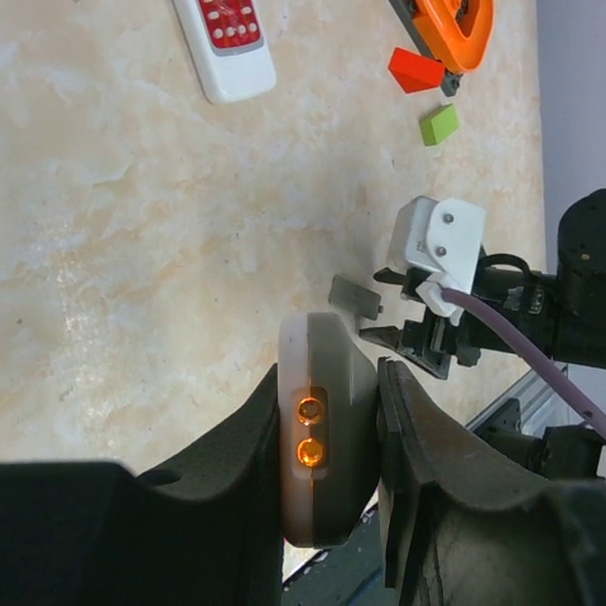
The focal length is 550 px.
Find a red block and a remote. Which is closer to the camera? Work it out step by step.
Red block: at (417, 72), depth ≈ 48.4 cm
Remote: at (224, 38), depth ≈ 32.5 cm
Depths: 32.5 < 48.4
Closer: remote
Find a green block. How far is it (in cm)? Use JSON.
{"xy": [438, 125], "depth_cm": 52.9}
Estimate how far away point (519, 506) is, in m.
0.044
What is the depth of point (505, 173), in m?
0.682
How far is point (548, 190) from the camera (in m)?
0.829
